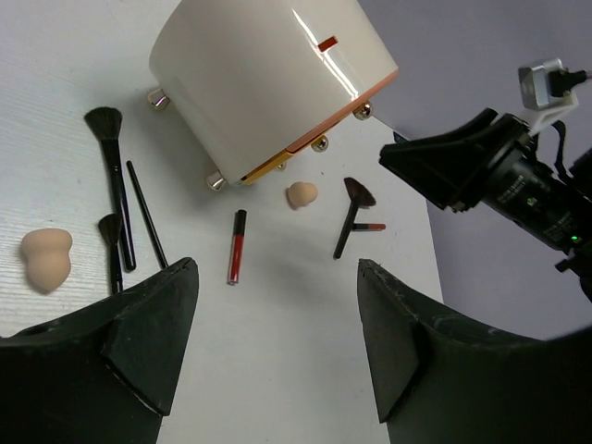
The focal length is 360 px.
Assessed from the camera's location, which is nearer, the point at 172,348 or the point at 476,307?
the point at 172,348

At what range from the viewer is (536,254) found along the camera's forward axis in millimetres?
770

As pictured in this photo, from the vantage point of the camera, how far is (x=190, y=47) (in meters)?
0.345

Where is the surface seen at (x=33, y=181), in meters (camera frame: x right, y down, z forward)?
(-0.254, -0.044, 0.357)

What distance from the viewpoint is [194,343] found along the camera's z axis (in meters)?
0.422

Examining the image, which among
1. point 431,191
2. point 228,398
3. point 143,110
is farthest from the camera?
point 143,110

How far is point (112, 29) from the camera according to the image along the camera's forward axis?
460 millimetres

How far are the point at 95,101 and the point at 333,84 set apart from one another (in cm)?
28.1

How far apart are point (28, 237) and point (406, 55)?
2.210 ft

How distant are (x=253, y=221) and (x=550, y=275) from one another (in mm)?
639

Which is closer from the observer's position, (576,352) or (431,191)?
(576,352)

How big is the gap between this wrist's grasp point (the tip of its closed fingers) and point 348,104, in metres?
0.239

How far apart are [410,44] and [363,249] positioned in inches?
15.28

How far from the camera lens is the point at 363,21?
1.238 feet

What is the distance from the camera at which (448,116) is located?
0.867 m

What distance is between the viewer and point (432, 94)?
793 mm

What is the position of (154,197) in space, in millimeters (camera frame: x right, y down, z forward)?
(-163, -34, 439)

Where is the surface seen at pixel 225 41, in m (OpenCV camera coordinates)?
(-0.058, -0.168, 0.329)

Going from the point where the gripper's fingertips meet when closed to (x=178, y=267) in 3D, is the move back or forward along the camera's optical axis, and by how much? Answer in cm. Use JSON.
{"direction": "back", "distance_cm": 1.9}

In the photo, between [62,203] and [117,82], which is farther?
[117,82]

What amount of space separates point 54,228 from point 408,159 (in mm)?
356

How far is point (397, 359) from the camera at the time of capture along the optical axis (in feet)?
0.302

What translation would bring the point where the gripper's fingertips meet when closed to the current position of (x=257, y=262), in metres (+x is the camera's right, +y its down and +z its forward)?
(-0.039, 0.035, 0.368)

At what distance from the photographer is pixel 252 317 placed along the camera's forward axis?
0.485m

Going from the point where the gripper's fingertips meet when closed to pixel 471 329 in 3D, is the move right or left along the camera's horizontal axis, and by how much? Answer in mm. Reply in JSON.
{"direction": "right", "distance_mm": 44}

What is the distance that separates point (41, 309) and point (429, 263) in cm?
76.4

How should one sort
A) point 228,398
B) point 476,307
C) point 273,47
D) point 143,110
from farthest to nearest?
point 476,307
point 143,110
point 228,398
point 273,47
